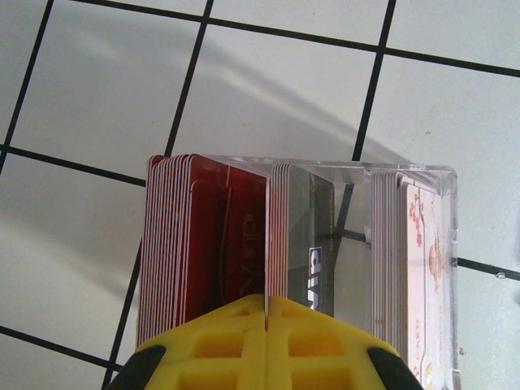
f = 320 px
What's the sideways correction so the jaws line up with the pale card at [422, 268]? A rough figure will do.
Right by 6 centimeters.
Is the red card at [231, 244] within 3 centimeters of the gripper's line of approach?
Yes.
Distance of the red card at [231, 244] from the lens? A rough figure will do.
Approx. 10 centimeters.
